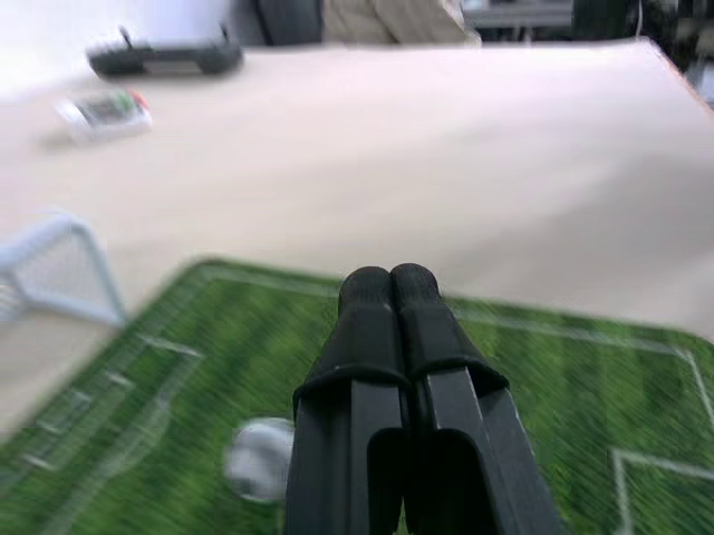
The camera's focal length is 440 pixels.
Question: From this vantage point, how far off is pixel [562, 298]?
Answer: 18.9cm

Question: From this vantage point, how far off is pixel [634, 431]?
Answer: 13.2cm

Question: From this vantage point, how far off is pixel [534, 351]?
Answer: 16.3cm

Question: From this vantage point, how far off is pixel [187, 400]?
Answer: 16.0cm

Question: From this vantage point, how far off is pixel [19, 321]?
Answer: 21.2cm

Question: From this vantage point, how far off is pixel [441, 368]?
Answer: 6.6cm

